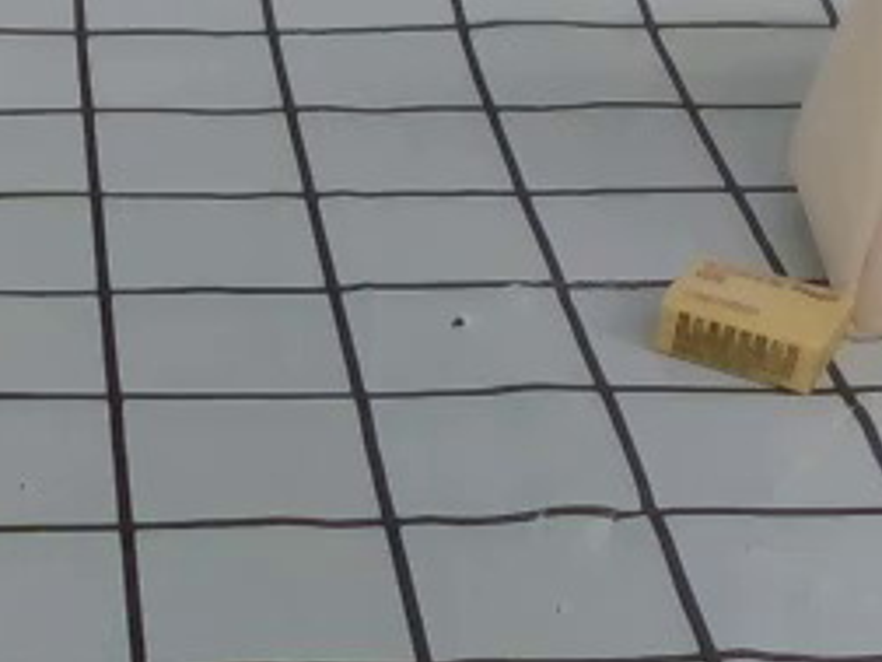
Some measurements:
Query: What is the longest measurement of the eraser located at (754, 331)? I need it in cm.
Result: 4 cm or so.
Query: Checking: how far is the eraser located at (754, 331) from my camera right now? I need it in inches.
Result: That's 17 in.
